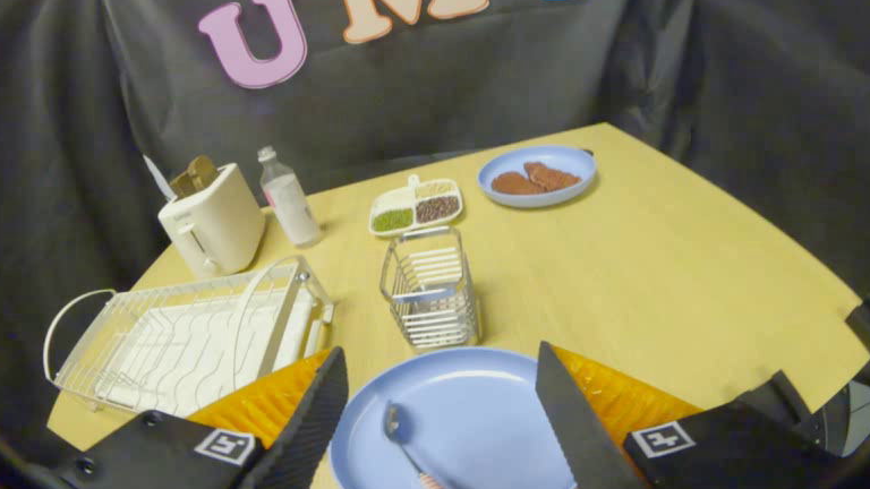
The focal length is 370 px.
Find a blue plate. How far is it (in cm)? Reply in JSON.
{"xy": [561, 157], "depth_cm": 64.5}
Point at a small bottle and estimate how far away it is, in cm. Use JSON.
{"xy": [284, 194], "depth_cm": 58.0}
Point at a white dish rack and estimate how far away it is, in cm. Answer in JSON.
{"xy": [179, 341], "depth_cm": 42.8}
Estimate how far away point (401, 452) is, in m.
0.24
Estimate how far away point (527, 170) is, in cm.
64.0
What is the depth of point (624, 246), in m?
0.42
